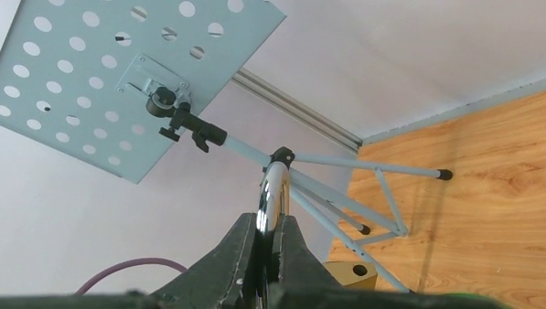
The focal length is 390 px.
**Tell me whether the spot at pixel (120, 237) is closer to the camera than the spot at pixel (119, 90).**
Nope.

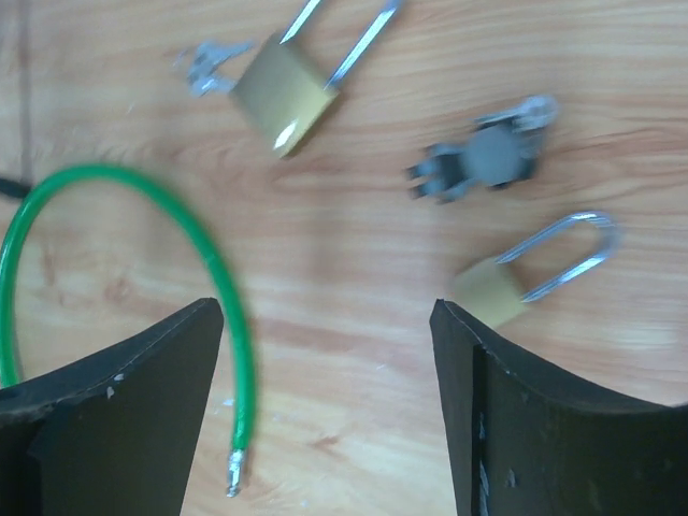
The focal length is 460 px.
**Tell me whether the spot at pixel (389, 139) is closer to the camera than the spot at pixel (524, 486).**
Nope.

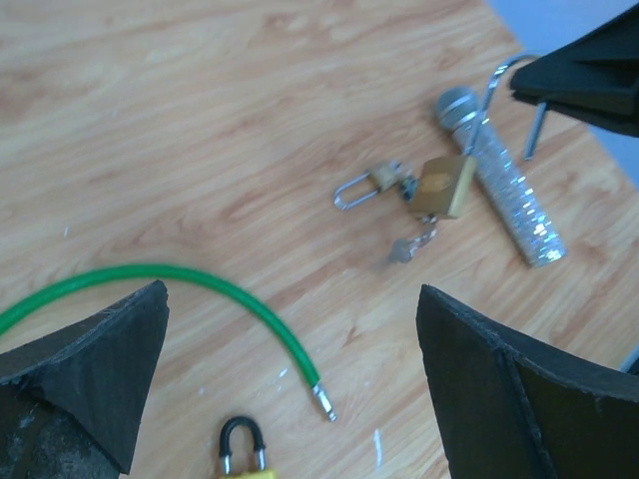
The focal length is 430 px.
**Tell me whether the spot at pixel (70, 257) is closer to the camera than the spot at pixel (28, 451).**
Nope.

